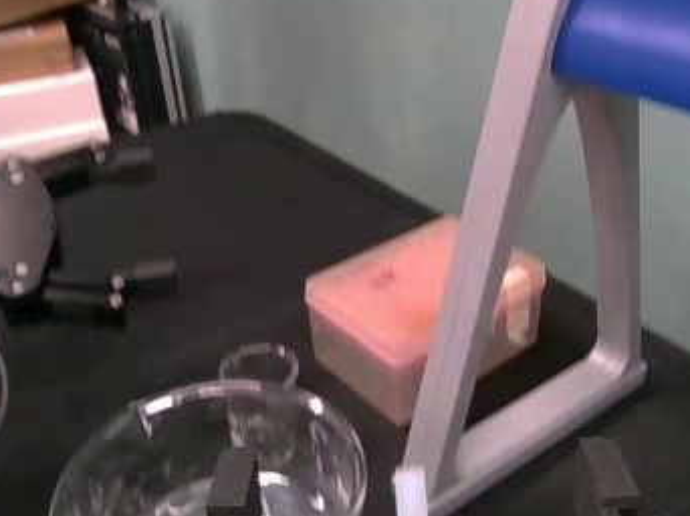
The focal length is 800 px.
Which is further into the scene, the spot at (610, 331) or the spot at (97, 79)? the spot at (97, 79)
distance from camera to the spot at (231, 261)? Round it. 58 cm
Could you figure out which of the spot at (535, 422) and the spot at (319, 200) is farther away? the spot at (319, 200)
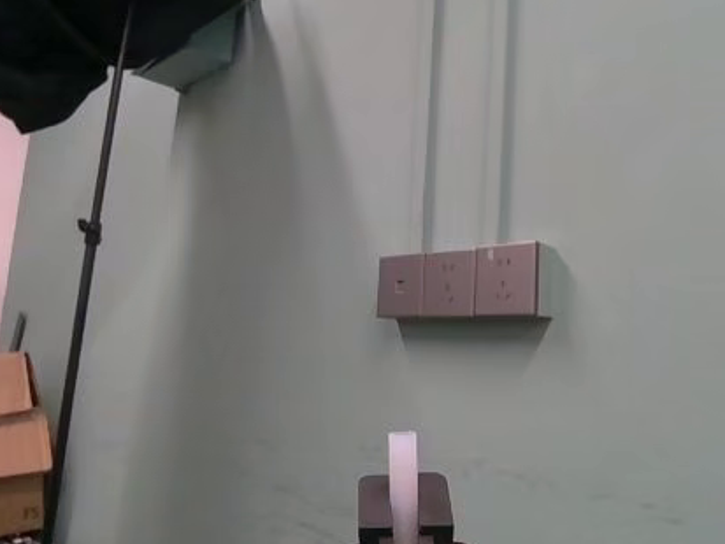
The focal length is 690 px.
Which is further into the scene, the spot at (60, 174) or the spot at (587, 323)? the spot at (60, 174)
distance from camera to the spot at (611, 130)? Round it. 78 cm
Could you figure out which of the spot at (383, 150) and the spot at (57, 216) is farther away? the spot at (57, 216)
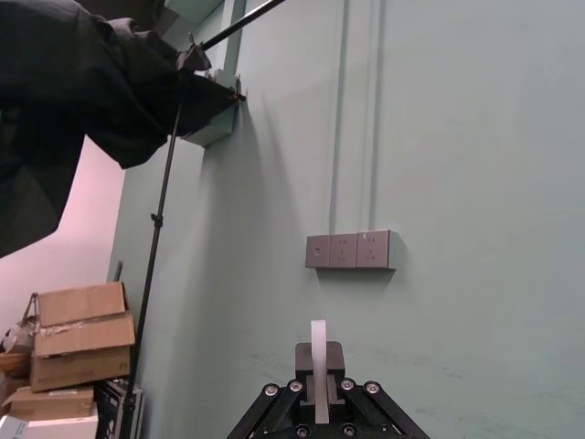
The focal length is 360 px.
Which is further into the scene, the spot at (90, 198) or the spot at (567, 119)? the spot at (90, 198)
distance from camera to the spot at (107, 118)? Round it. 115 cm
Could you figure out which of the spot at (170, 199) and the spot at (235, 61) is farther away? the spot at (170, 199)
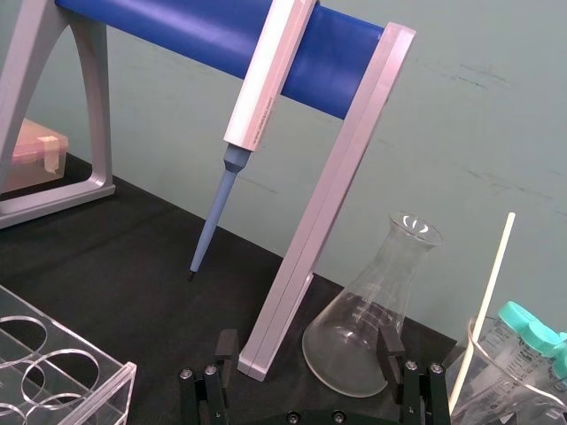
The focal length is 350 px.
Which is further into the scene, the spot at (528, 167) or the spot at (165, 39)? the spot at (528, 167)
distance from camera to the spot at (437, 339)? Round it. 40 cm
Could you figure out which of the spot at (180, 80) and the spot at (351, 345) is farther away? the spot at (180, 80)
